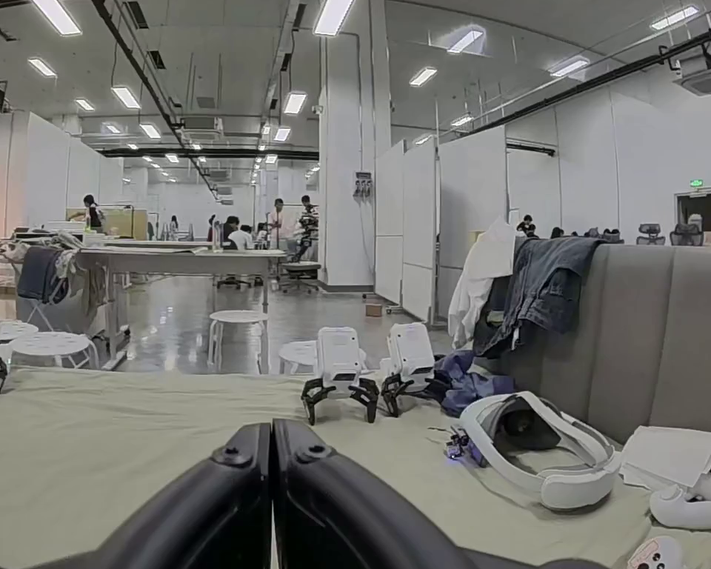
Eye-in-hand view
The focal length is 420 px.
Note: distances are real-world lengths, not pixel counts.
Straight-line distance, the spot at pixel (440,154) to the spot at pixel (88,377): 151.4 in.
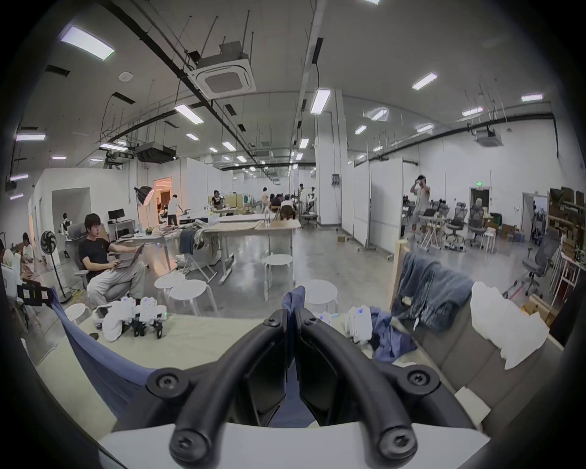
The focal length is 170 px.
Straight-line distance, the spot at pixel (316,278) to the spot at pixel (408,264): 69.5 in.
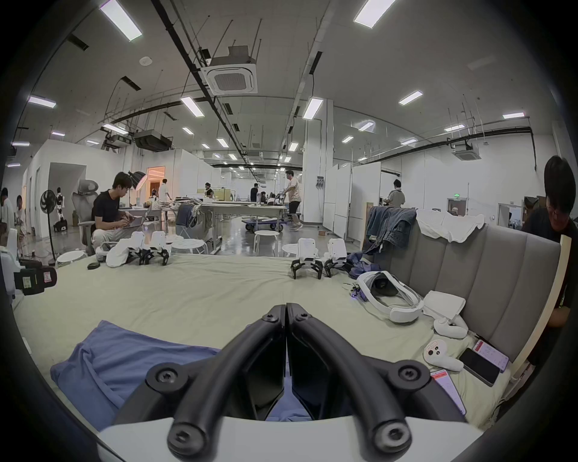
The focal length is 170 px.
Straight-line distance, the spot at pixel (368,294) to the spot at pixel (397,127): 353.2 in.
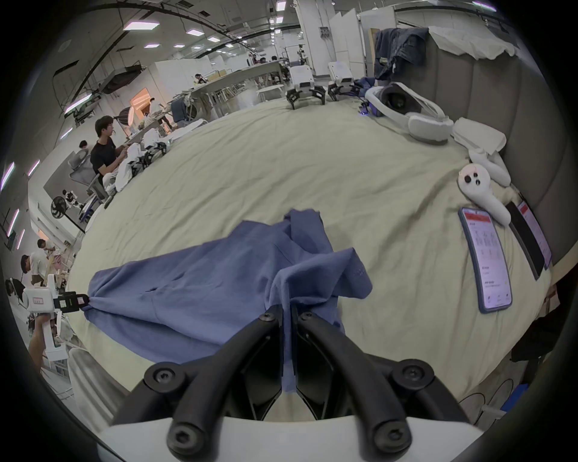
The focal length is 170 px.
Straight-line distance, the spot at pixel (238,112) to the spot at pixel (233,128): 11.6 in.
